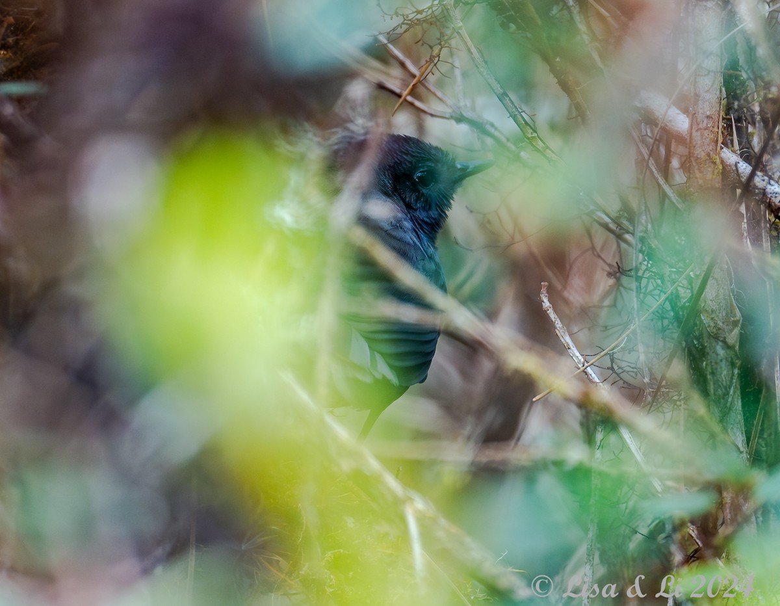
A straight line from pixel (45,248) to the bare stick at pixel (593,380) would be 18.8 cm long.
The bare stick at pixel (593,380) sits 23.3 cm from the camera.
The image puts pixel (779,54) at a depth of 22.5 cm.
Looking through the camera, pixel (28,200) is about 26.6 cm away.
Measured from the camera, pixel (45,248) is 26.5 cm away.
